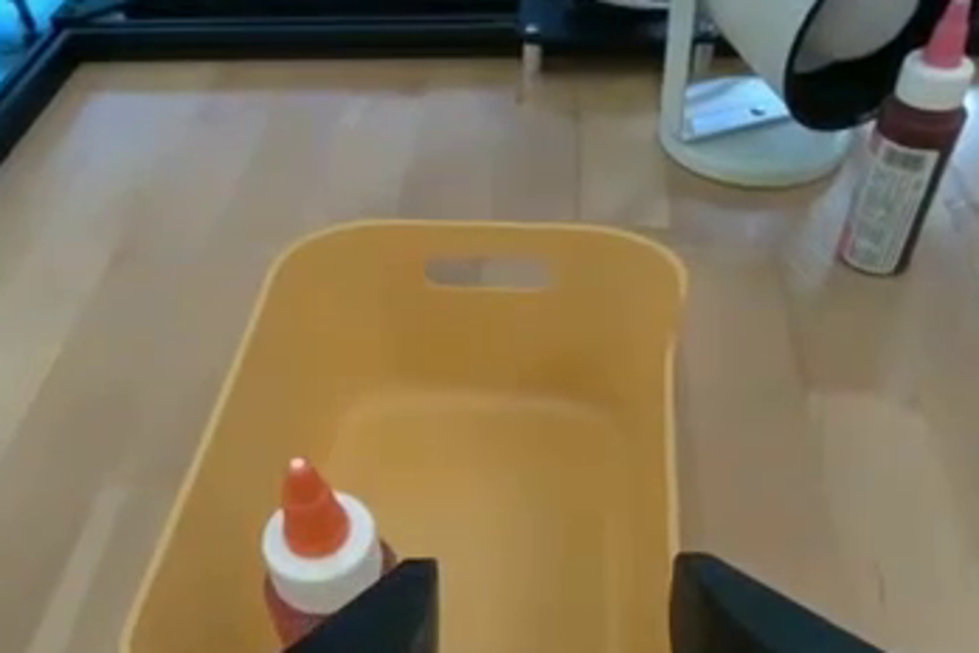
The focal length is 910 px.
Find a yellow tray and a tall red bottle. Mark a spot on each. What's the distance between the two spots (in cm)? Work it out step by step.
Yellow tray: at (474, 392), depth: about 38.8 cm
Tall red bottle: at (924, 119), depth: about 38.2 cm
Gap in the image plane: about 22.2 cm
Depth gap = 38.8 - 38.2 = 0.6 cm
Total distance = sqrt(gap in the image plane^2 + depth gap^2) = sqrt(22.2^2 + 0.6^2) = 22.2 cm
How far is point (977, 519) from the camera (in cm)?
34.0
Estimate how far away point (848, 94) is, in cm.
44.7
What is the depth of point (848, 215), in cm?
43.8
